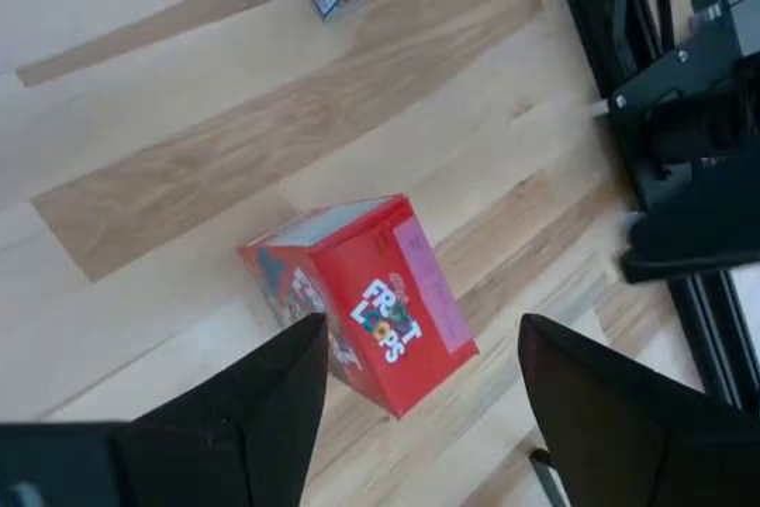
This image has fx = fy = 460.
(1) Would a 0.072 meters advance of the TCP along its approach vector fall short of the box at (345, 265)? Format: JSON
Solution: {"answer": false}
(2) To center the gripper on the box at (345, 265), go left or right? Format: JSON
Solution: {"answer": "left"}
